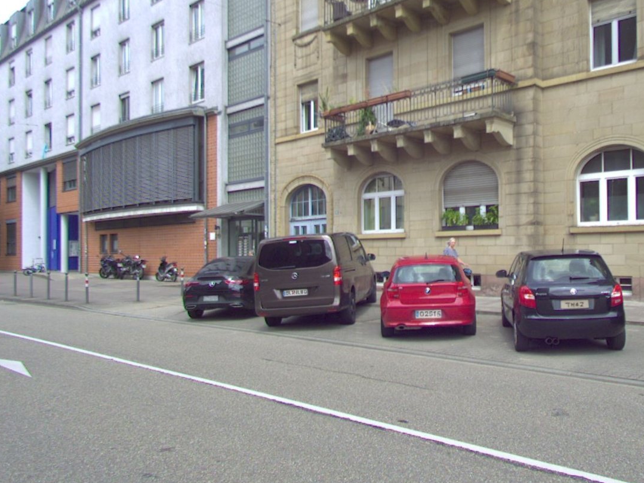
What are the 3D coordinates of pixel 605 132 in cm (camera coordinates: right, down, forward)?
(677, -254, 1348)

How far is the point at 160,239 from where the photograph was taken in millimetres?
29847

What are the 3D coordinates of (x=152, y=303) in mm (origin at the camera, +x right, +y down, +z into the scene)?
(-5199, 1876, 19437)

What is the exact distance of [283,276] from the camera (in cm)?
1187

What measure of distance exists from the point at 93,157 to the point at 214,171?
1048 centimetres

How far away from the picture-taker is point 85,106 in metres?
36.8

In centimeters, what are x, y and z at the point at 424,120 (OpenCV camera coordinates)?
(285, -325, 1630)

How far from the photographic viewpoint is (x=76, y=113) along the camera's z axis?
124 ft

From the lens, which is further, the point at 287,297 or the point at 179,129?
the point at 179,129

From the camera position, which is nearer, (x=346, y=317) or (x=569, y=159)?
(x=346, y=317)

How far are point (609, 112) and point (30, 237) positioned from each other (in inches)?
1655

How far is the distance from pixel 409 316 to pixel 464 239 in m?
6.72

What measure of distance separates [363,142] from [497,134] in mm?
4422

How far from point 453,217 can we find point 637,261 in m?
5.07

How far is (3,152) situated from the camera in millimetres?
47812

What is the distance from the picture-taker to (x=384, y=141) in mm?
17376

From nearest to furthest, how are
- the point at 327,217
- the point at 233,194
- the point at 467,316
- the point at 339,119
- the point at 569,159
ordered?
the point at 467,316, the point at 569,159, the point at 339,119, the point at 327,217, the point at 233,194

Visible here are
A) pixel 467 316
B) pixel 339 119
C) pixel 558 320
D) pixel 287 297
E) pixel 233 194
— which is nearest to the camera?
pixel 558 320

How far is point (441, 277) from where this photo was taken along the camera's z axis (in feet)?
36.8

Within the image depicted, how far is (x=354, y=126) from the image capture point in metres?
19.4

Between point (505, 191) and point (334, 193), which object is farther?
point (334, 193)

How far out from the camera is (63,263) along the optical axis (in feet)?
130

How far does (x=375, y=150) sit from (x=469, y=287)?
26.6 ft
